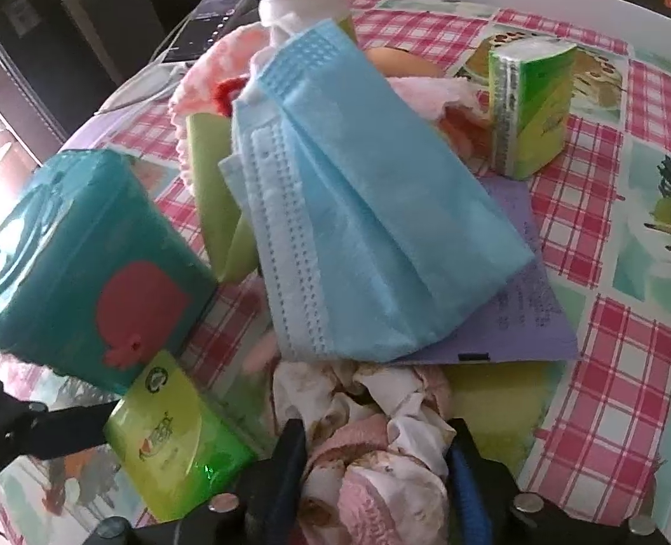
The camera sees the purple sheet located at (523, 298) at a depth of 4 in.
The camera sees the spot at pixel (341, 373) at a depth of 4 in.
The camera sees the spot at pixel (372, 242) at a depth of 4 in.
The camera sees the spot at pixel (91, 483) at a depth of 5 in.
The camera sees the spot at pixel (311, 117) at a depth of 3 in.
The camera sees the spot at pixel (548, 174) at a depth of 6 in.
